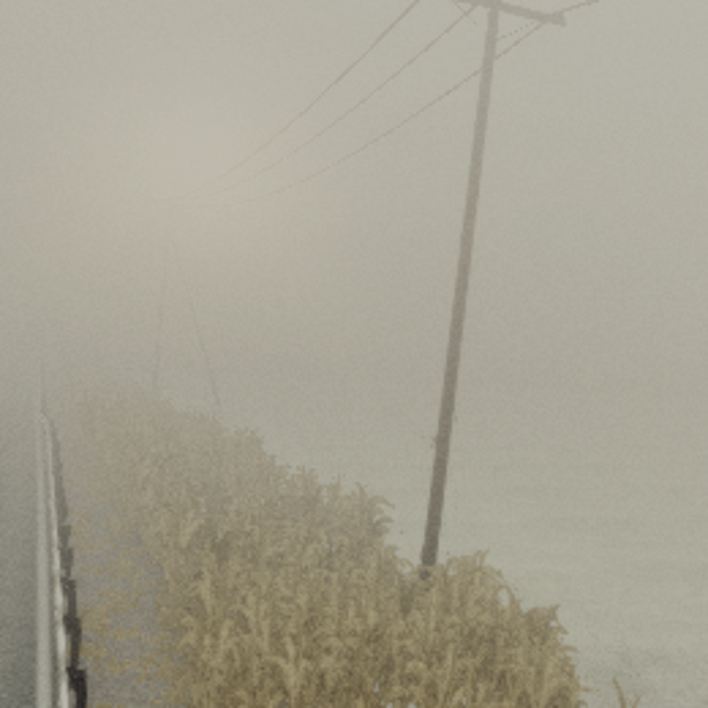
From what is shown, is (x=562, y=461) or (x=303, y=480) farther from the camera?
(x=562, y=461)

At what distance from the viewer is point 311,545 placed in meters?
17.4

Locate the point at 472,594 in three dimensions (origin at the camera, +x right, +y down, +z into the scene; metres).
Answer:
(1.96, 3.81, 13.96)

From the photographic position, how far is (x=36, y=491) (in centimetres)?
2669

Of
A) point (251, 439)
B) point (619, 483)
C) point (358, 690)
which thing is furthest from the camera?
point (619, 483)

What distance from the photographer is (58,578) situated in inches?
615

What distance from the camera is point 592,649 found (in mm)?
16273

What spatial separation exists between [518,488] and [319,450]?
1110cm

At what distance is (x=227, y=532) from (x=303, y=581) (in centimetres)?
163

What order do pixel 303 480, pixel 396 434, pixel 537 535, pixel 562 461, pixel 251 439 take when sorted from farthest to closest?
pixel 396 434 → pixel 562 461 → pixel 251 439 → pixel 537 535 → pixel 303 480

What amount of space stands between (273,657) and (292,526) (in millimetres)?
8036

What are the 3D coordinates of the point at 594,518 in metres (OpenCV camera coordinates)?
(8.03, 5.40, 28.19)

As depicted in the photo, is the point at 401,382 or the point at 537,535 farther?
the point at 401,382

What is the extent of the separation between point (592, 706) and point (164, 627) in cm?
747

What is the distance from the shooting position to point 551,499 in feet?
103

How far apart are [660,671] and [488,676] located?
16.4 feet

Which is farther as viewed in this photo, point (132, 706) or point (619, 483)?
point (619, 483)

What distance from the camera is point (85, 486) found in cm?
2811
